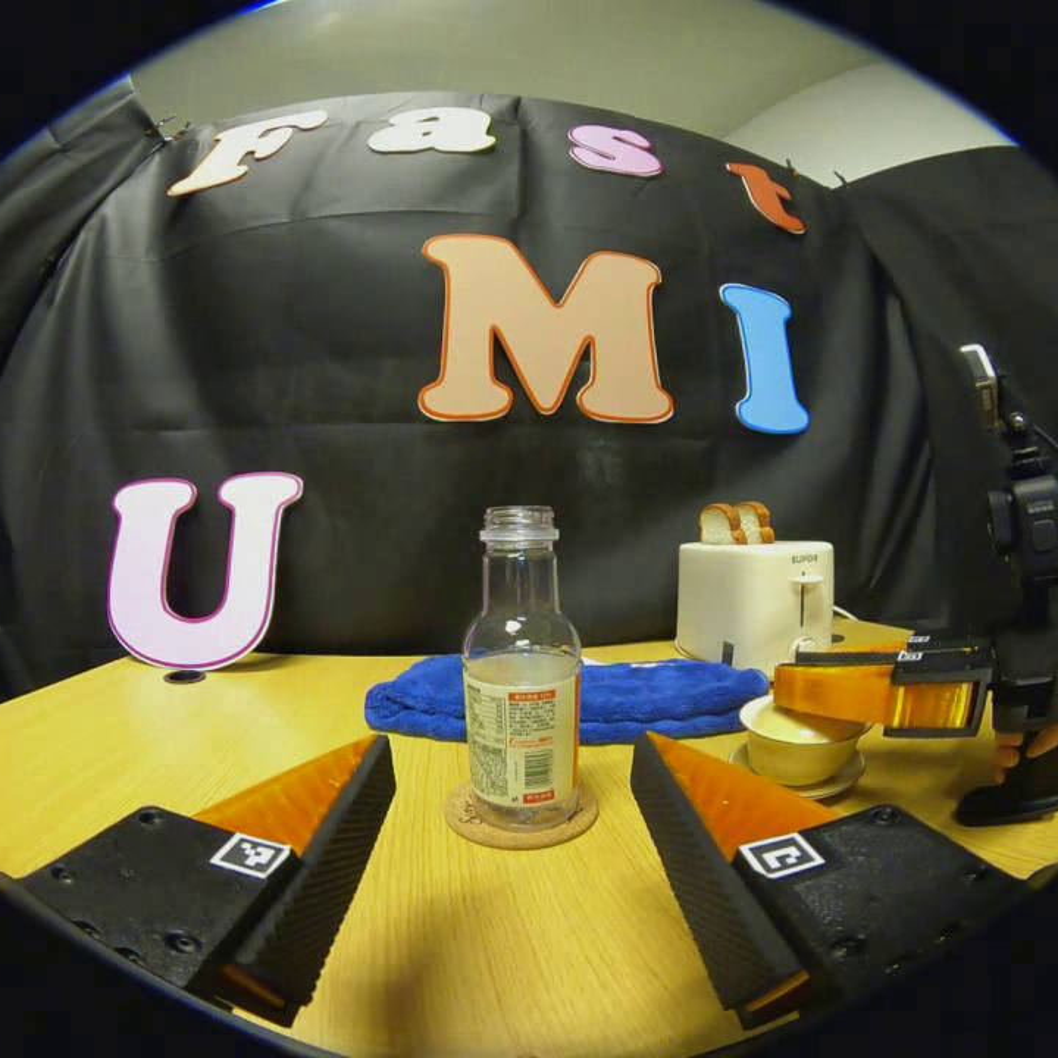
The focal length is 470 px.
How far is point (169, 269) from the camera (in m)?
0.47
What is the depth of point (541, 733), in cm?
18.8
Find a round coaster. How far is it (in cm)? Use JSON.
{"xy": [462, 817], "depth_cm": 20.7}
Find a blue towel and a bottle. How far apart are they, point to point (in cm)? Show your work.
Blue towel: at (676, 700), depth ≈ 32.2 cm
Bottle: at (520, 651), depth ≈ 19.2 cm
Offset in the image plane ≈ 14.6 cm
Depth offset = 32.2 - 19.2 = 13.0 cm
Total distance = sqrt(offset in the image plane^2 + depth offset^2) = sqrt(14.6^2 + 13.0^2) = 19.5 cm
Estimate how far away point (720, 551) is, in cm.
46.3
